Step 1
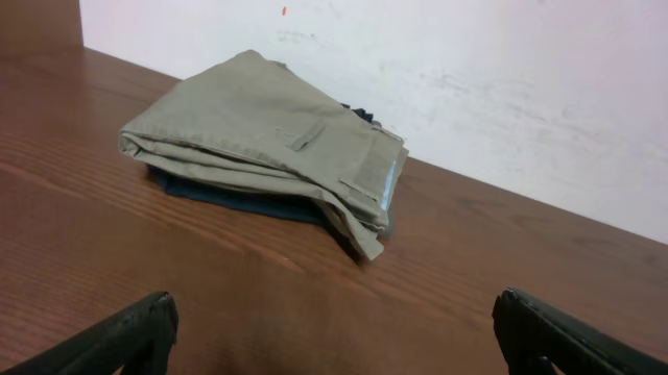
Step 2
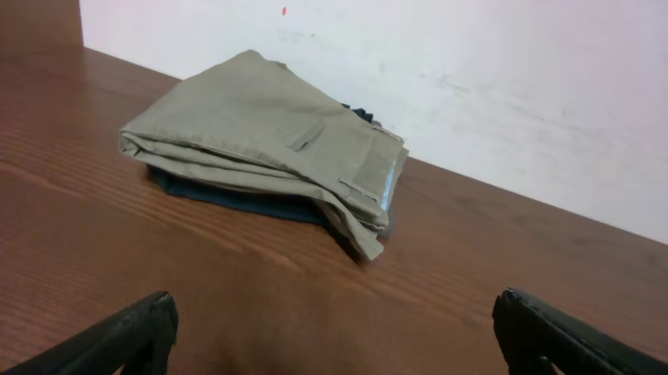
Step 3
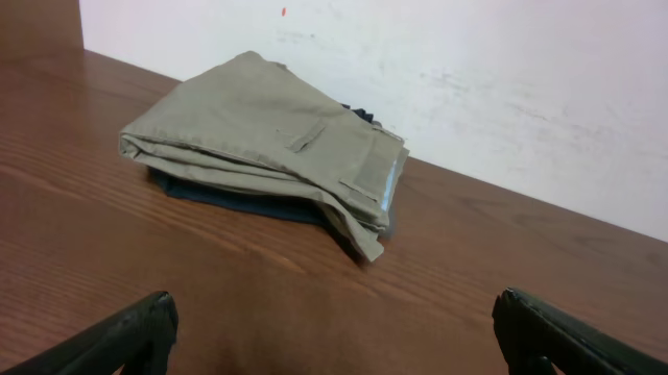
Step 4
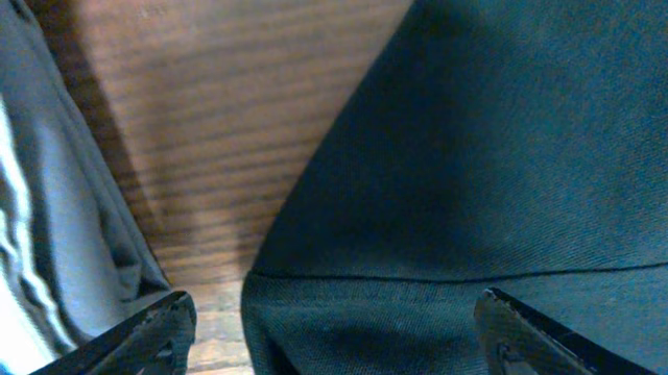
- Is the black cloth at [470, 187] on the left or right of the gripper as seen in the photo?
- From what I can see, right.
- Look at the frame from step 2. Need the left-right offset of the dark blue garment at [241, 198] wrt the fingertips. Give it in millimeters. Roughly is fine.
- 102 millimeters to the left.
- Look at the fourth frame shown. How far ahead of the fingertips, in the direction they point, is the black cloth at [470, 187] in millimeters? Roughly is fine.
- 30 millimeters ahead.
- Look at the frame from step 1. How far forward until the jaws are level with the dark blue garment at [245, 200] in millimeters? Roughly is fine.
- Around 253 millimeters to go.
